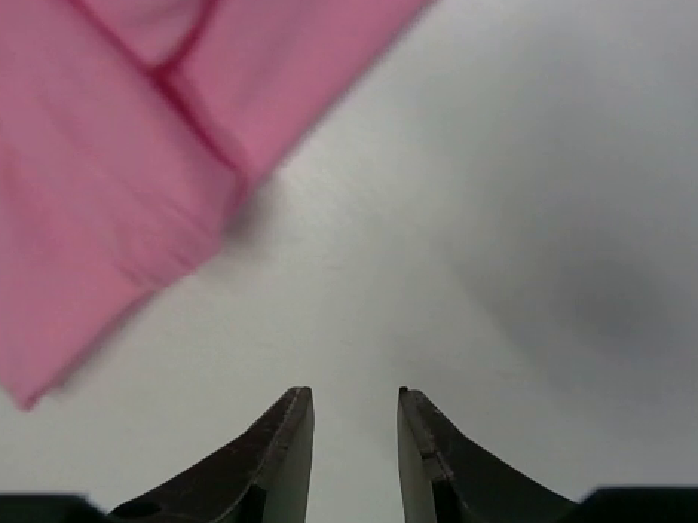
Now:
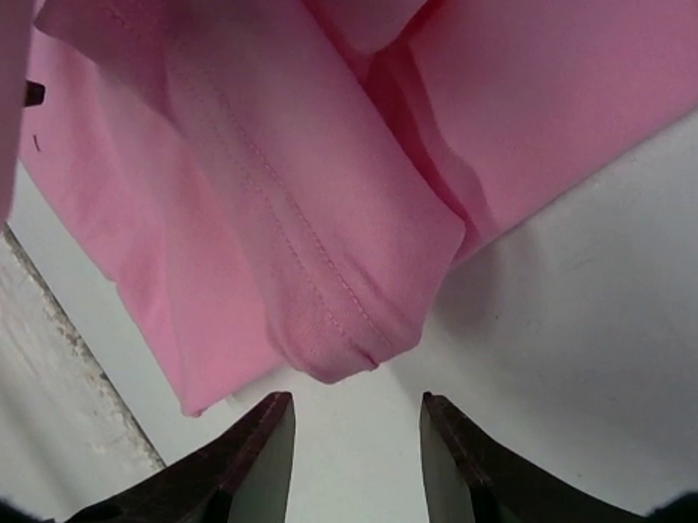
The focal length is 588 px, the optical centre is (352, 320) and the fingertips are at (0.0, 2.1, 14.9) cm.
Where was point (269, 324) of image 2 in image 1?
[112, 255]
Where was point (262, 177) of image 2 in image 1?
[85, 157]
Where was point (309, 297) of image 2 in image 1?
[139, 227]
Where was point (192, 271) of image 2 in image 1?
[15, 260]
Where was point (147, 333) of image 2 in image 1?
out of view
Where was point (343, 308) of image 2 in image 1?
[164, 228]
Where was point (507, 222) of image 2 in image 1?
[265, 166]
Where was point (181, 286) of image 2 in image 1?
[5, 277]
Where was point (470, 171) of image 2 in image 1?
[234, 139]
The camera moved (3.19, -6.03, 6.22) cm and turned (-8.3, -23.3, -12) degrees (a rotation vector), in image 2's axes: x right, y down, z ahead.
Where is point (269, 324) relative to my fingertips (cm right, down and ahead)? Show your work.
Match in image 1: (112, 255)
Lens distortion: small
Without the rotation = (112, 255) rotated by (8.3, 23.3, 12) degrees = (385, 151)
Disparity in y = 151 − 324 = -173 px
Pixels from centre = 151 − 320 = -169 px
Depth = (focal length × move down − pixels from centre × move ahead) / disparity = (588 × (-6.03) − (-169) × 6.22) / (-173) = (-3545.64 − (-1051.18)) / (-173) = -2494.46 / (-173) = 14.4 cm
Right of the camera = (x − centre x) × depth / focal length = (269 − 352) × 14.4 / 588 = -2.0 cm
Down from the camera = (y − centre y) × depth / focal length = (324 − 320) × 14.4 / 588 = 0.1 cm
Offset = (right, down, depth) − fingertips = (-2.0, 0.1, 14.4) − (0.0, 2.1, 14.9) = (-2.0, -2.0, -0.5) cm
Would the fingertips close on that exact spot? maybe
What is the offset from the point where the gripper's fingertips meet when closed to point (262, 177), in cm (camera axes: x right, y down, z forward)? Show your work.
Match in image 1: (85, 157)
Lens distortion: small
Without the rotation = (85, 157) rotated by (8.3, 23.3, 12) degrees = (379, 51)
Disparity in y = 51 − 177 = -126 px
Pixels from centre = 51 − 320 = -269 px
Depth = (focal length × move down − pixels from centre × move ahead) / disparity = (588 × (-6.03) − (-269) × 6.22) / (-126) = (-3545.64 − (-1673.18)) / (-126) = -1872.46 / (-126) = 14.9 cm
Right of the camera = (x − centre x) × depth / focal length = (262 − 352) × 14.9 / 588 = -2.3 cm
Down from the camera = (y − centre y) × depth / focal length = (177 − 320) × 14.9 / 588 = -3.6 cm
Offset = (right, down, depth) − fingertips = (-2.3, -3.6, 14.9) − (0.0, 2.1, 14.9) = (-2.3, -5.7, 0.0) cm
Would the fingertips close on that exact spot? no
